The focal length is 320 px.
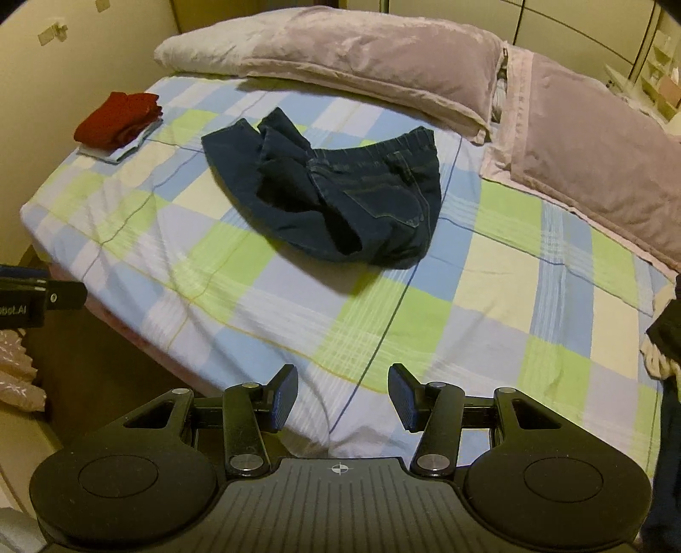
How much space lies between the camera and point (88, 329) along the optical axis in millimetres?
986

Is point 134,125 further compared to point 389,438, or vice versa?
point 134,125

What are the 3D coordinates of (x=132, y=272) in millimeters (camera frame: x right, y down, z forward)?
(-370, -38, 473)

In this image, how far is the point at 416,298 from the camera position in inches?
17.67

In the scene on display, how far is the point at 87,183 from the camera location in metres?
0.604

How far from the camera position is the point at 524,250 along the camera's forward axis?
499mm

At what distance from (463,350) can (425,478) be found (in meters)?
0.387

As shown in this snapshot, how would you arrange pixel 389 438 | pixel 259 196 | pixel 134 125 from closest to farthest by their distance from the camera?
pixel 389 438 < pixel 259 196 < pixel 134 125

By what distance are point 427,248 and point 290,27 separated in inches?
31.04

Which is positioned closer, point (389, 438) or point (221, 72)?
point (389, 438)

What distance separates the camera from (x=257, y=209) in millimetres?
516

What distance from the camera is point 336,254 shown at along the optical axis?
448 mm

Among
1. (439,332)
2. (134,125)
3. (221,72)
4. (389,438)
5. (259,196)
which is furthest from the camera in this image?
(221,72)

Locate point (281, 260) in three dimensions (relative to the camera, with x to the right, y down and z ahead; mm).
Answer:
(-91, -51, 478)

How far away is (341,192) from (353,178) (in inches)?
4.30

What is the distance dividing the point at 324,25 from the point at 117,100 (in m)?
0.668

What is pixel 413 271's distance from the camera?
1.538ft

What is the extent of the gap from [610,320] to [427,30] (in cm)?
84.6

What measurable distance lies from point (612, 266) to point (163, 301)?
33.74 inches

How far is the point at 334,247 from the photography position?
469 mm

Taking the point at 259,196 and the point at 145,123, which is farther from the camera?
the point at 145,123

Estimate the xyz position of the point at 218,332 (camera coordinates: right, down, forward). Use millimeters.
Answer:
(-172, 55, 421)

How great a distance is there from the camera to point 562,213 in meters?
0.545
